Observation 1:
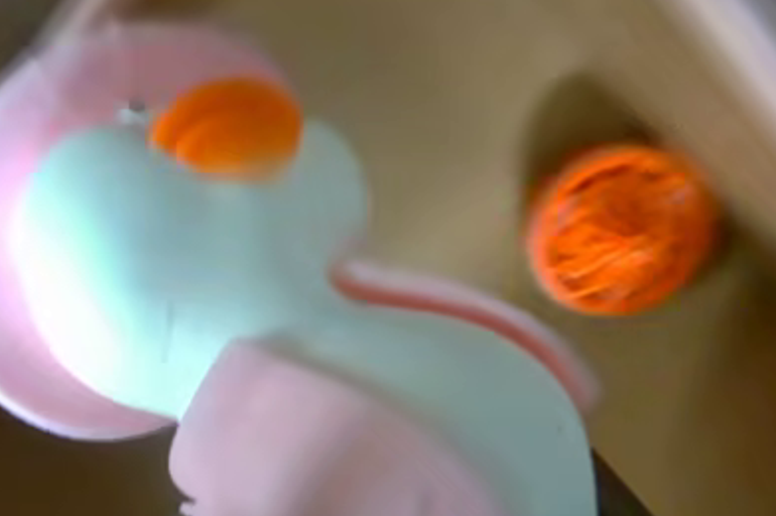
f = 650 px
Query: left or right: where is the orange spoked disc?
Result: right
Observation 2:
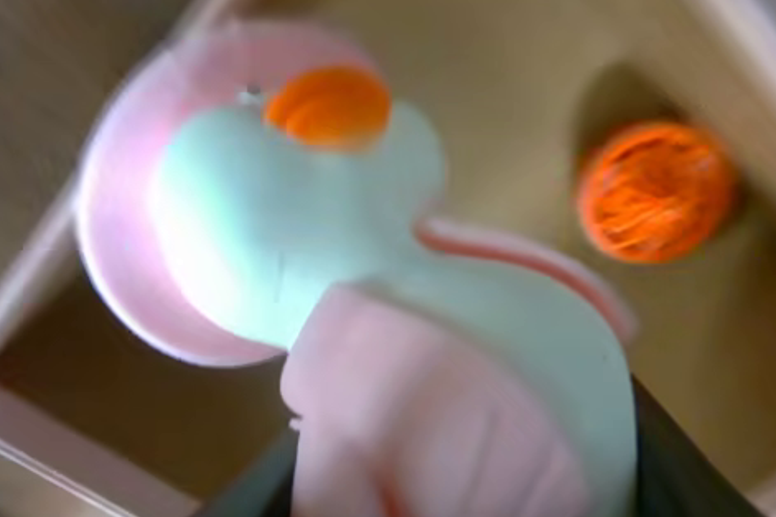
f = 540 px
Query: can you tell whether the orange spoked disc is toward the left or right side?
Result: right
